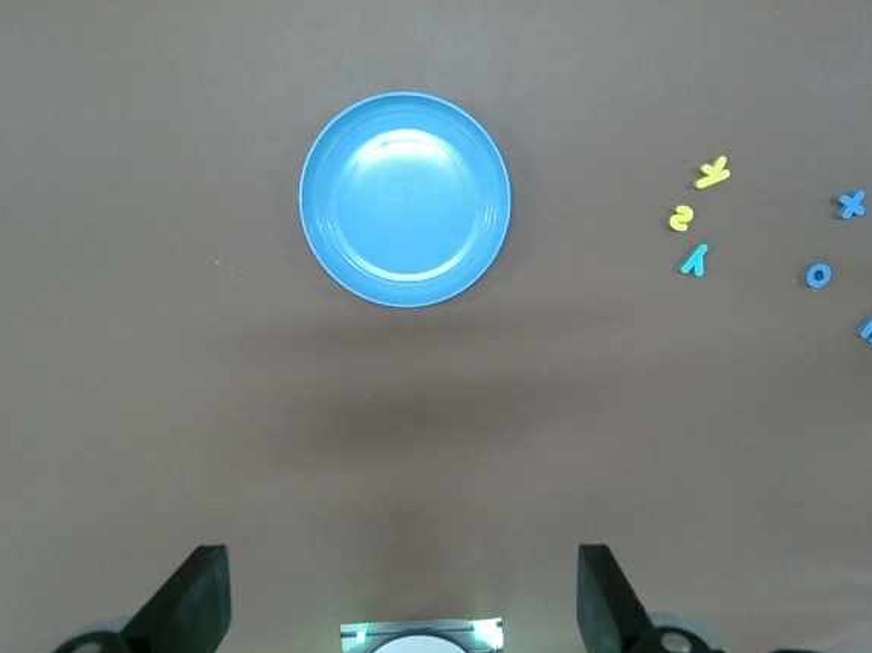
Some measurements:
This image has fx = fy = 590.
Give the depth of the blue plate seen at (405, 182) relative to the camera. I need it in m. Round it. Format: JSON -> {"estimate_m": 0.57}
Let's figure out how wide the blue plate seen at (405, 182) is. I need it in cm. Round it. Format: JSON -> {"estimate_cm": 20}
